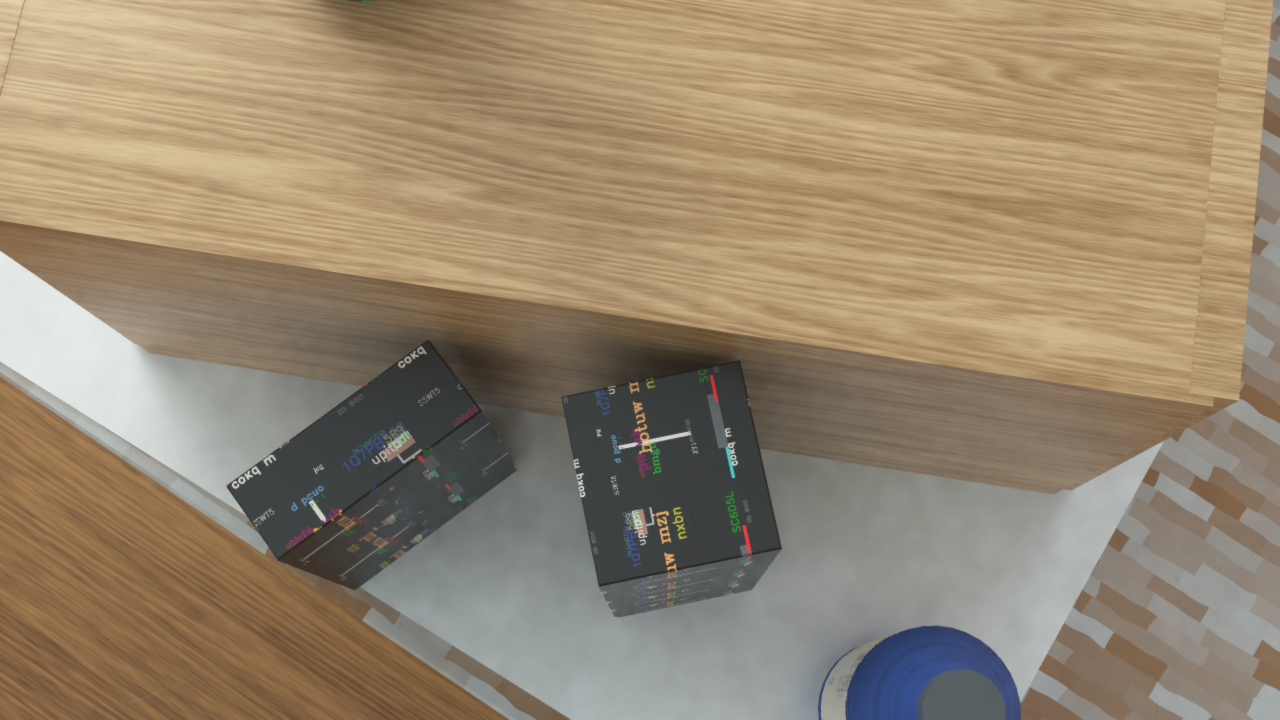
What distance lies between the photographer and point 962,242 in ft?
1.928

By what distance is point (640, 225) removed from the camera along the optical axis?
0.591 meters

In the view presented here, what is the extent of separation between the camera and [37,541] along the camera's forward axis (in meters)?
1.547

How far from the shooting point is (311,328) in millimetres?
699

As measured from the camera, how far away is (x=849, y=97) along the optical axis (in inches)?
23.62

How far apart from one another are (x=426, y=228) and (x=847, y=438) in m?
0.249

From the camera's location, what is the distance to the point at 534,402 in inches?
31.09

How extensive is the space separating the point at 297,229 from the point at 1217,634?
490 millimetres

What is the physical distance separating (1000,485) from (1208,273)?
0.244 meters

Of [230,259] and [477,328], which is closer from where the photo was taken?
[230,259]

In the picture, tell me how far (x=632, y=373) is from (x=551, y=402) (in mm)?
109

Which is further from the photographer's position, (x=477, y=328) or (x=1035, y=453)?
(x=1035, y=453)

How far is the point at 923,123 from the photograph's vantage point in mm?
597

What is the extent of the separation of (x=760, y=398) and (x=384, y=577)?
23.0 centimetres

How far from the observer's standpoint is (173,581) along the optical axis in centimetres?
153.7

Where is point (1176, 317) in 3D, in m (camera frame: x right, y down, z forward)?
(0.192, -0.015, 0.581)

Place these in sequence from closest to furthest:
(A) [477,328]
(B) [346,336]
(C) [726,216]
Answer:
(C) [726,216] → (A) [477,328] → (B) [346,336]

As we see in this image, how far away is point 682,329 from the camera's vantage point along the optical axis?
0.589 m

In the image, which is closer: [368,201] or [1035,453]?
[368,201]

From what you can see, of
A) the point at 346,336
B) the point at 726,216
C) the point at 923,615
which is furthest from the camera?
the point at 923,615

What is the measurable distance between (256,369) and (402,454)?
206mm

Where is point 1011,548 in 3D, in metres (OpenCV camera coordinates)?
(0.184, 0.093, 0.803)

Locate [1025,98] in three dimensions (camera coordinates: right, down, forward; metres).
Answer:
(0.142, -0.096, 0.599)
